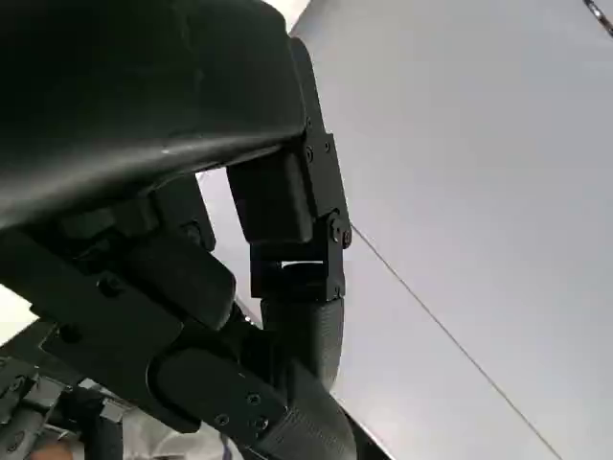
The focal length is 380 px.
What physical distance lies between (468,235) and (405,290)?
0.135 metres

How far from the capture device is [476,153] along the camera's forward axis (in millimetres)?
467

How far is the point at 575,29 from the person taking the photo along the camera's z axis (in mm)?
390

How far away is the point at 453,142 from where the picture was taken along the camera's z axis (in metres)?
0.471

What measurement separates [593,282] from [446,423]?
353mm

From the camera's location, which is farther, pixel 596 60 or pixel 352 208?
pixel 352 208

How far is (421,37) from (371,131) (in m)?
0.127

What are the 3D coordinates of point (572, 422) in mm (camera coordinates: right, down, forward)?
(406, 298, 581)

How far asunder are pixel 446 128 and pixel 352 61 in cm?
14.6

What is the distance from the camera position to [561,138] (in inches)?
16.90

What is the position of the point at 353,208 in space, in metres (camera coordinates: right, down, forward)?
(0.064, -0.035, 0.572)

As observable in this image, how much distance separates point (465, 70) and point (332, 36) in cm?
16.8

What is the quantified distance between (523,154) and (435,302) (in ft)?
0.833

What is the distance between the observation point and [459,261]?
1.783 feet

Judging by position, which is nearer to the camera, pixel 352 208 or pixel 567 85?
pixel 567 85

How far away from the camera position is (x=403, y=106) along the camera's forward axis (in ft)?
1.565

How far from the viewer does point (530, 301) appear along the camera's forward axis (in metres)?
0.530

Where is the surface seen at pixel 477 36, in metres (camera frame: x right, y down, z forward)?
(0.188, -0.222, 0.424)

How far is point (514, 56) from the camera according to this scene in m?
0.416

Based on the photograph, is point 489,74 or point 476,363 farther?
point 476,363

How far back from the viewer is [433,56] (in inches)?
17.54
